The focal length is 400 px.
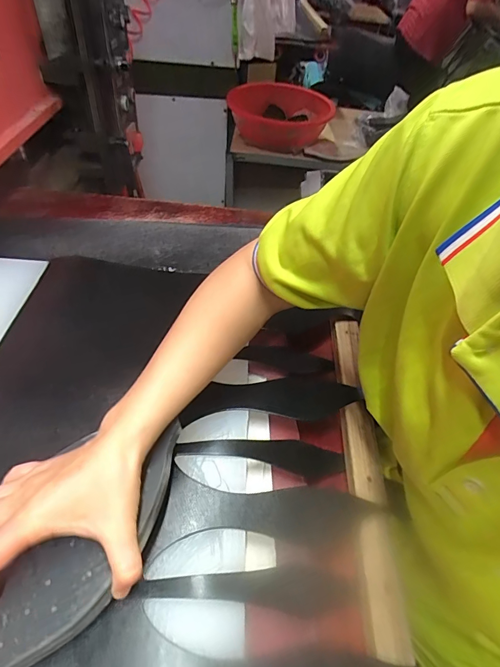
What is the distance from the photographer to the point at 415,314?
0.260m

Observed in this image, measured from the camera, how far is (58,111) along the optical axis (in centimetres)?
83.7

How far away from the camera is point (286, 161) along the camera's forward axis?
4.991 ft

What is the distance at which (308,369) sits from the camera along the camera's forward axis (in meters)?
0.511

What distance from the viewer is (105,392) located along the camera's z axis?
423 mm

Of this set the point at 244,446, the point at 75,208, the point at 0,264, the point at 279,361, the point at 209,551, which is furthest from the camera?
the point at 75,208

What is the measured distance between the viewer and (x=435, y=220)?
23.8cm

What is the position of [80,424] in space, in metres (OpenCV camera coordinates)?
(-0.170, 0.092, 0.398)

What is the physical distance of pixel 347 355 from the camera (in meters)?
0.526

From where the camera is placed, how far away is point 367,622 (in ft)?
1.070

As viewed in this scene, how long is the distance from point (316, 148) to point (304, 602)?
151.8 cm

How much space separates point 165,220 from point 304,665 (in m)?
0.656

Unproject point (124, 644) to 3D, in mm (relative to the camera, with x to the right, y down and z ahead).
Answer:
(-90, 223, 285)

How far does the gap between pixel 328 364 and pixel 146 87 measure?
1522 millimetres

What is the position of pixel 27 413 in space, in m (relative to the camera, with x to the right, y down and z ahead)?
(-0.228, 0.082, 0.406)

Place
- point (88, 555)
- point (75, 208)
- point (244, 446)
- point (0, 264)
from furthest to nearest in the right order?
point (75, 208)
point (0, 264)
point (244, 446)
point (88, 555)

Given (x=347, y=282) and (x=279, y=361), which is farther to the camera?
(x=279, y=361)

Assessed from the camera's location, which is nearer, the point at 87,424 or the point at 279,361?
the point at 87,424

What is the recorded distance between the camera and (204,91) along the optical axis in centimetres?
166.7

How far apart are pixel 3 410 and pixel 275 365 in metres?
0.303

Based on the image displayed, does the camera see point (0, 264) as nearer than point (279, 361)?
No

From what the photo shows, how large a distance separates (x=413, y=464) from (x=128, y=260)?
517 millimetres

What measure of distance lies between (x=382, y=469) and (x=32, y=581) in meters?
0.325
